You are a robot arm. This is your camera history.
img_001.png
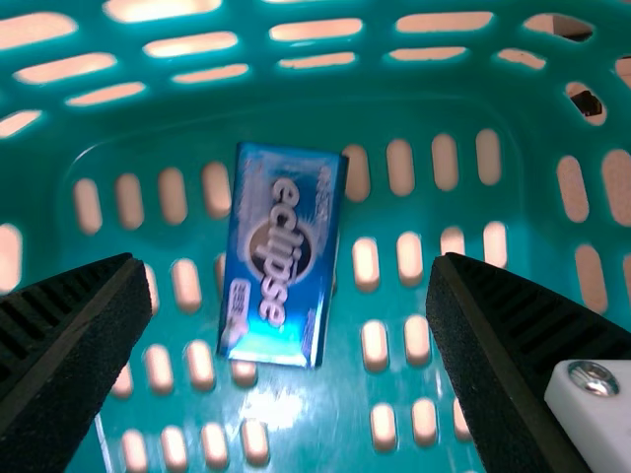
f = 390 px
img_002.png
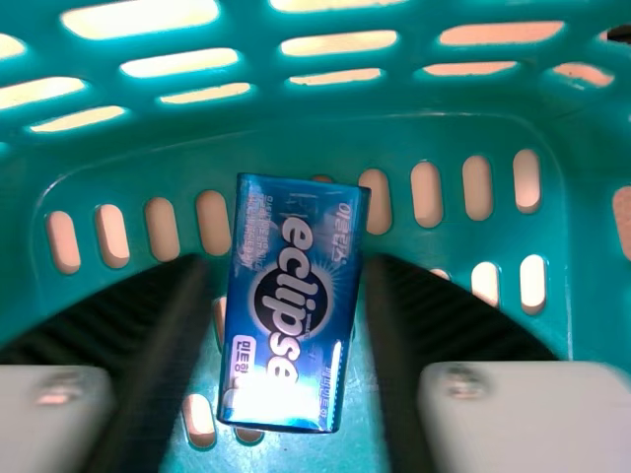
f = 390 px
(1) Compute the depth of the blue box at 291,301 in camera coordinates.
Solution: The camera is separated from the blue box at 291,301 by 11.3 cm.
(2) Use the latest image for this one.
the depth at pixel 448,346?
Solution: The camera sees pixel 448,346 at a depth of 8.2 cm.
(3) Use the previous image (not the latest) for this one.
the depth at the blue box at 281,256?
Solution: From the look of it, the blue box at 281,256 is 13.4 cm from the camera.
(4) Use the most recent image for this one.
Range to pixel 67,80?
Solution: From the lens, pixel 67,80 is about 8.2 cm away.
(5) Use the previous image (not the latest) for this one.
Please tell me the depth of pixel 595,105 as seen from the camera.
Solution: Looking through the camera, pixel 595,105 is about 11.8 cm away.
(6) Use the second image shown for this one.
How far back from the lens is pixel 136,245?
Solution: Relative to the camera, pixel 136,245 sits at a depth of 13.4 cm.
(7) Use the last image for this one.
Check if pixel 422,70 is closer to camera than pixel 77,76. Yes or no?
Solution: No.
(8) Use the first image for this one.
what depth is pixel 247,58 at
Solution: The image puts pixel 247,58 at a depth of 11.5 cm.
